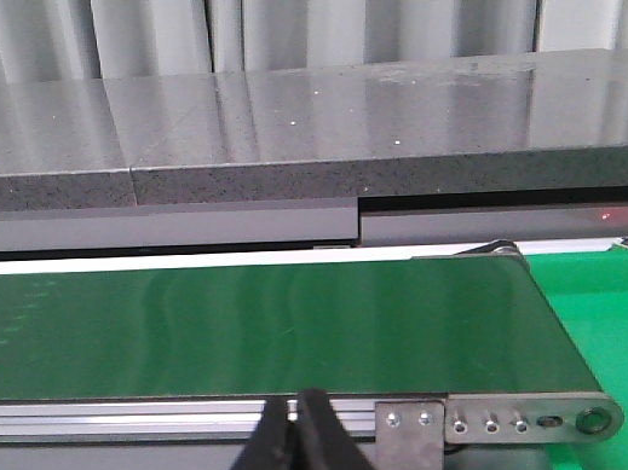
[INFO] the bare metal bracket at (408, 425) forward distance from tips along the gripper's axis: 15.4 centimeters
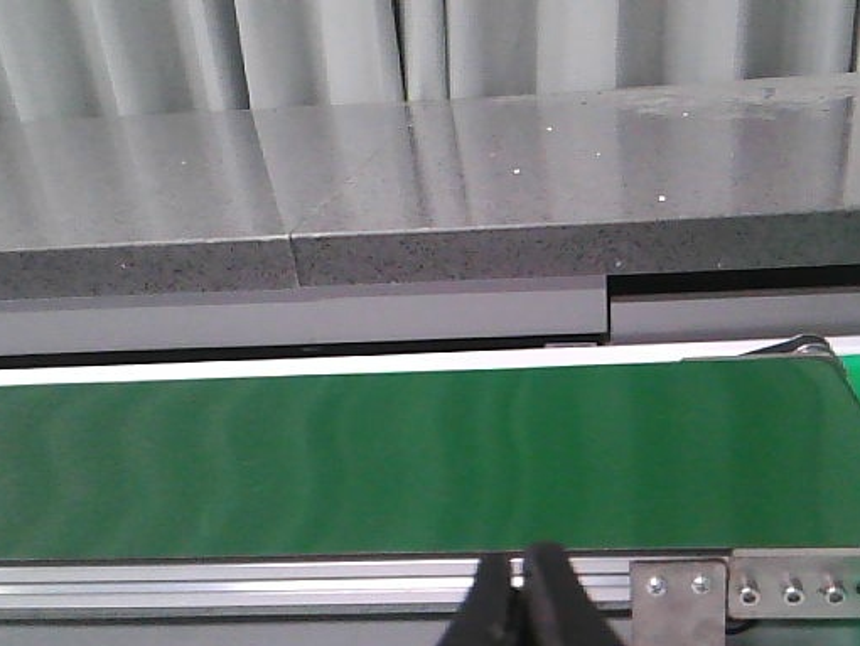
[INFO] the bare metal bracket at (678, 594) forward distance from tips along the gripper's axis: 15.4 centimeters
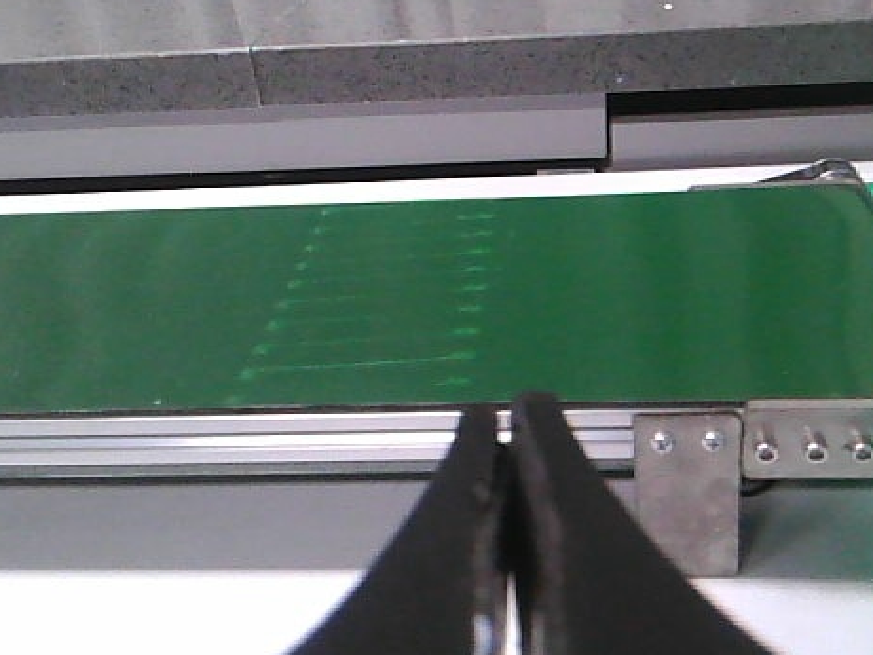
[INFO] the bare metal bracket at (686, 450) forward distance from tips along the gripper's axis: 15.5 centimeters
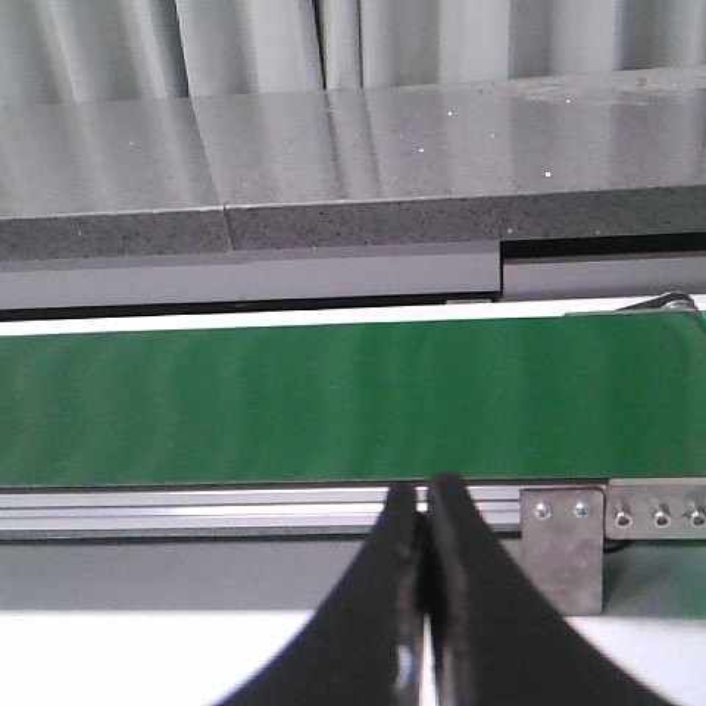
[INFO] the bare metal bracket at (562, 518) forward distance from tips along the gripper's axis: 15.5 centimeters
